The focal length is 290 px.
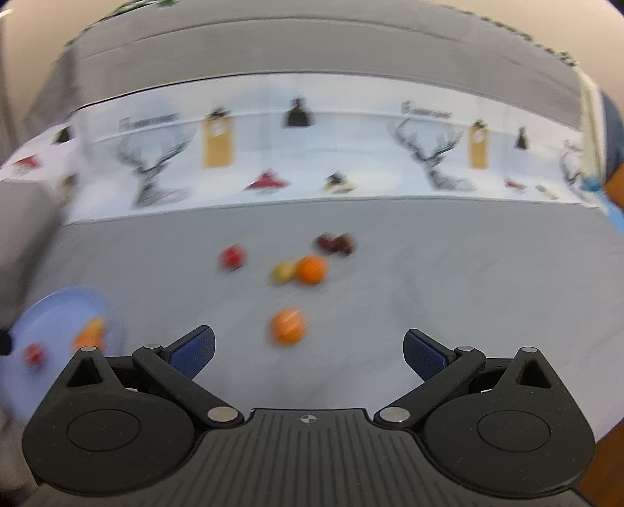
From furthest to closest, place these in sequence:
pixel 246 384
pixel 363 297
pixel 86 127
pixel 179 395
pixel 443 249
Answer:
1. pixel 86 127
2. pixel 443 249
3. pixel 363 297
4. pixel 246 384
5. pixel 179 395

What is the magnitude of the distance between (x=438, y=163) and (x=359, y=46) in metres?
0.322

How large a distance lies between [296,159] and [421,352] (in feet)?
1.752

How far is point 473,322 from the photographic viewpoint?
0.317 meters

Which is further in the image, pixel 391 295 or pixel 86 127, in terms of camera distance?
pixel 86 127

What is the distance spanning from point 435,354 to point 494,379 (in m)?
0.026

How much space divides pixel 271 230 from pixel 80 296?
30.7 centimetres

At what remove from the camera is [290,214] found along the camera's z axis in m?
0.483

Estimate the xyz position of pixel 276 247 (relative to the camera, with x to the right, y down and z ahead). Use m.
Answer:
(-0.050, -0.020, 0.422)

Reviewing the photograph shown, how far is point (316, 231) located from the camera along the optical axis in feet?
1.483

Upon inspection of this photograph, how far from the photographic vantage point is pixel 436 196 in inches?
21.51

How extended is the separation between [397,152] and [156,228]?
1.702 ft

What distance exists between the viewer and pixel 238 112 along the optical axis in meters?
0.534

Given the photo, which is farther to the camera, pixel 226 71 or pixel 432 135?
pixel 432 135

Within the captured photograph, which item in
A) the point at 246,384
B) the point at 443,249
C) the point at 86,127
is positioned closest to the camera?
the point at 246,384

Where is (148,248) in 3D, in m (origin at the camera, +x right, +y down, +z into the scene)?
(-0.257, -0.021, 0.413)

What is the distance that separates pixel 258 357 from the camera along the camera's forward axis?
0.945ft

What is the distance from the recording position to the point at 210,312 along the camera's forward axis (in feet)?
1.081

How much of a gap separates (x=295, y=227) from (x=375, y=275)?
15.1 cm

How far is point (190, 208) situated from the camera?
0.497m

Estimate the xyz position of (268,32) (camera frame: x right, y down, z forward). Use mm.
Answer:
(-87, -467, 457)

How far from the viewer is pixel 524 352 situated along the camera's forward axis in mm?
77

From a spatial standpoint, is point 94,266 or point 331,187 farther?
point 331,187
